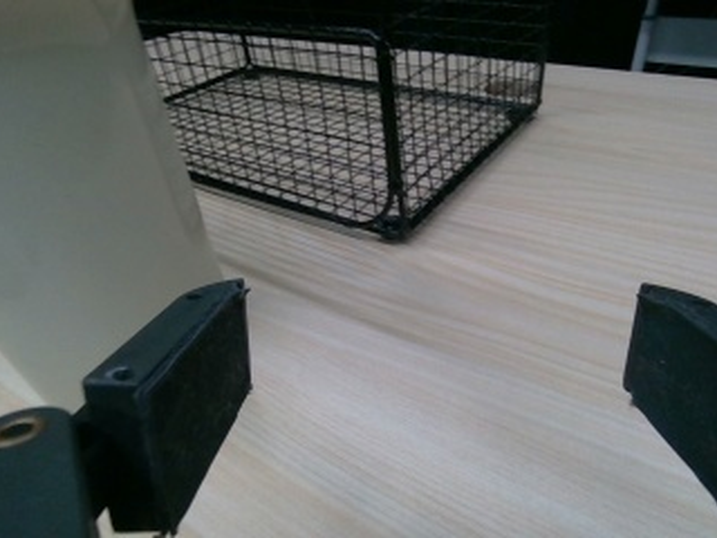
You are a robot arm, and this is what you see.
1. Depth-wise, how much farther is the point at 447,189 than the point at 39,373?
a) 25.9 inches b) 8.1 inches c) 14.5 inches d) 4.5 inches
d
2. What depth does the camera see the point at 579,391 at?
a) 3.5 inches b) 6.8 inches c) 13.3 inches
b
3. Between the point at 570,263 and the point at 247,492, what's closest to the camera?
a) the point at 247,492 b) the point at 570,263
a
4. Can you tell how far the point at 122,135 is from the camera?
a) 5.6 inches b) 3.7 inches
a
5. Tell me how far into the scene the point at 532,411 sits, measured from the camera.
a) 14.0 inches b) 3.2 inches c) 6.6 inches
c
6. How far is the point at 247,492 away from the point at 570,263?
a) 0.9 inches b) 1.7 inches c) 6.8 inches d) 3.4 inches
c
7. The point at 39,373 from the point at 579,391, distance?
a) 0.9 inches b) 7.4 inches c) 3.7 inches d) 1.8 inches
b
